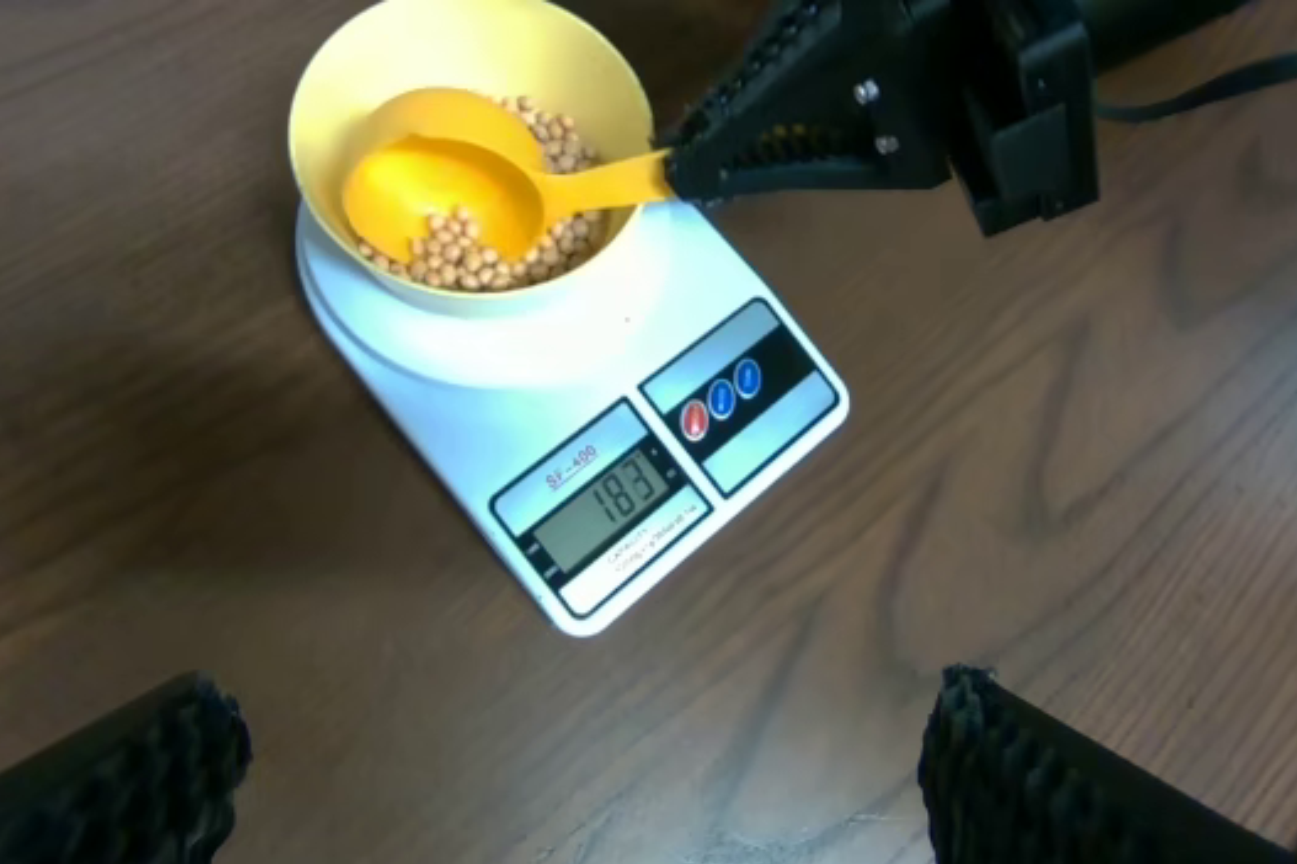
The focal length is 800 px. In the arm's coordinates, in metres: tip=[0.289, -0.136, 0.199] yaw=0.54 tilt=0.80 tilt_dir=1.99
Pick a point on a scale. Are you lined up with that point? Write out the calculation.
Scale: pixel (586, 419)
Going straight down, the gripper lands at: (523, 724)
Offset right in the picture ≈ 0.019 m
Offset up in the picture ≈ 0.108 m
Picture right, in the arm's axes = (cos(yaw), sin(yaw)) = (cos(0.54), sin(0.54)) = (0.858, 0.514)
Picture up, in the arm's axes = (-sin(yaw), cos(yaw)) = (-0.514, 0.858)
Move = offset right * picture right + offset up * picture up = 0.019 * (0.858, 0.514) + 0.108 * (-0.514, 0.858) = (-0.039, 0.102) m
Goal = tip + move = (0.289, -0.136) + (-0.039, 0.102) = (0.250, -0.034) m
Length of the move = sqrt((-0.039)^2 + 0.102^2) = 0.109 m
Lined up (within 0.02 m)? 0.109 >= 0.02, so no
